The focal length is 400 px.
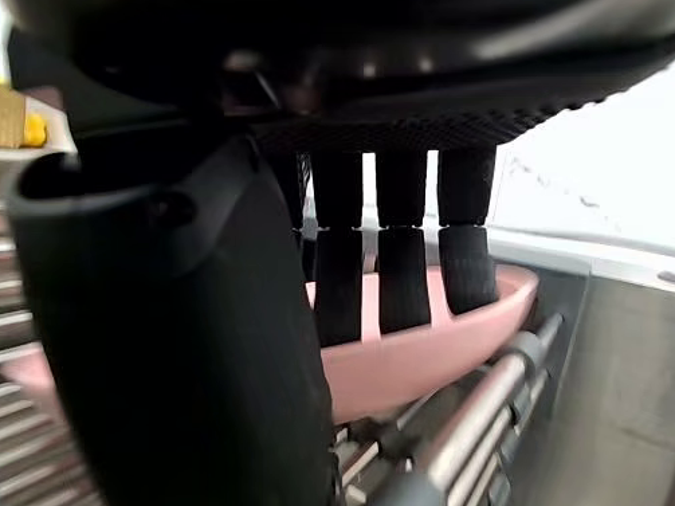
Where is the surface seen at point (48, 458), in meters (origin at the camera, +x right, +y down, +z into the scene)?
(-0.133, 0.095, 0.196)

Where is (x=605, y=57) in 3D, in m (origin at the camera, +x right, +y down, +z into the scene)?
(0.036, -0.026, 0.052)

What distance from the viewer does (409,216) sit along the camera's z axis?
135 millimetres

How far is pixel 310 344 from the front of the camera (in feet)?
0.213

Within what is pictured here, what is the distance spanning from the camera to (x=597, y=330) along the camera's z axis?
197 millimetres

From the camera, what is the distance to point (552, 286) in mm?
205

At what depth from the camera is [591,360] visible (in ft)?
0.653

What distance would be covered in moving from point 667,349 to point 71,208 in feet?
0.768

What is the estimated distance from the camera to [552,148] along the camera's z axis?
1.155 feet

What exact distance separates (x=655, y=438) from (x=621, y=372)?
0.033 metres

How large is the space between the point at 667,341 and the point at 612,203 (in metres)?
0.188

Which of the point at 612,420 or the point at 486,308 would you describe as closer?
the point at 486,308

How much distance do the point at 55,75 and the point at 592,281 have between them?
220 mm

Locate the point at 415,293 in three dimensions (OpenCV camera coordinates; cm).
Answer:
(2.6, 1.3, 13.0)

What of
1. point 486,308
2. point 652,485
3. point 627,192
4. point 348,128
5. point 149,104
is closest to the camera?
point 149,104

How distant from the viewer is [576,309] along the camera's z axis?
0.201 meters

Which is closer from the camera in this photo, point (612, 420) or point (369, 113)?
point (369, 113)

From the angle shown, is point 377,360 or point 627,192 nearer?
point 377,360

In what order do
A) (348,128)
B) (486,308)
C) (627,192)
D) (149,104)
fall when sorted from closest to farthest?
(149,104) → (348,128) → (486,308) → (627,192)

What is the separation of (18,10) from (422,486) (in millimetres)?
90

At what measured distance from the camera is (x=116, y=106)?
0.055 metres

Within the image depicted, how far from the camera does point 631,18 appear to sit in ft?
0.152

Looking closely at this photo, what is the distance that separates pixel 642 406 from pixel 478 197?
0.151m
